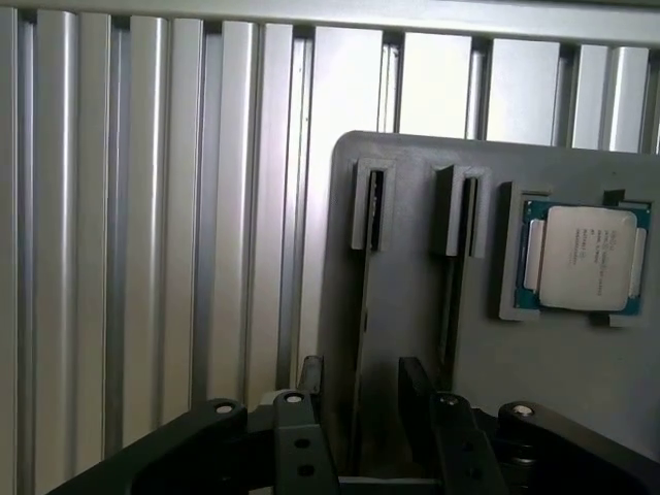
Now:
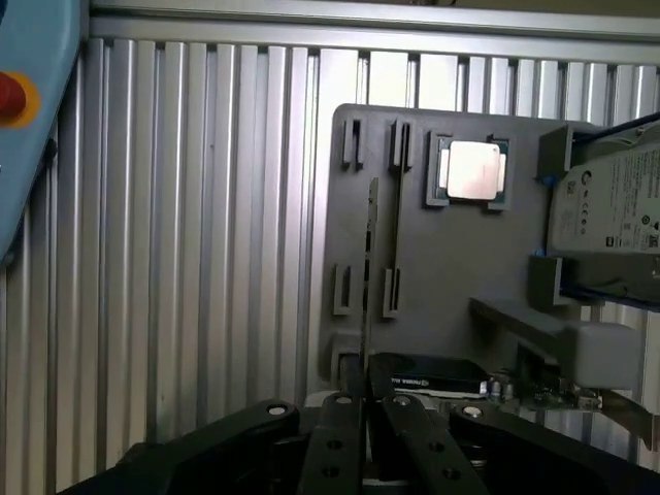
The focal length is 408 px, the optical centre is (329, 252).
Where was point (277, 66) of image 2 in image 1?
[239, 52]
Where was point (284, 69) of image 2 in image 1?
[250, 57]
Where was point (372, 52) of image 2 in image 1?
[408, 33]
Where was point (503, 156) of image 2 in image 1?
[642, 232]
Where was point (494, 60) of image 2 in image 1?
[624, 50]
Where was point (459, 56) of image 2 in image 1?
[562, 43]
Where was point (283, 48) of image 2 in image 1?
[248, 25]
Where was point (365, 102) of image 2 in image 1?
[393, 122]
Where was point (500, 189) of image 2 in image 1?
[634, 292]
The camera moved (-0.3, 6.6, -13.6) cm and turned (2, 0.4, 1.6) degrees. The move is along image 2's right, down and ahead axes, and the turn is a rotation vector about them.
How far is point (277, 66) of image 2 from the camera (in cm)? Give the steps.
Match in image 1: (239, 52)
Lens distortion: small
Corrected for the turn = (239, 52) rotated by (-2, -0.4, -1.6) degrees = (232, 72)
Shift in x = 232 - 277 = -45 px
Pixels from centre = 232 - 329 = -97 px
Depth = (focal length × move right - pixels from centre × move ahead) / shift = (408 × (-0.3) - (-97) × (-13.6)) / (-45) = (-122.4 - 1319.2) / (-45) = -1441.6 / (-45) = 32.0 cm
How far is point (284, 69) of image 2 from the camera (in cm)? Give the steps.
Match in image 1: (250, 57)
Lens distortion: small
Corrected for the turn = (250, 57) rotated by (-2, -0.4, -1.6) degrees = (243, 76)
Shift in x = 243 - 284 = -41 px
Pixels from centre = 243 - 329 = -86 px
Depth = (focal length × move right - pixels from centre × move ahead) / shift = (408 × (-0.3) - (-86) × (-13.6)) / (-41) = (-122.4 - 1169.6) / (-41) = -1292 / (-41) = 31.5 cm
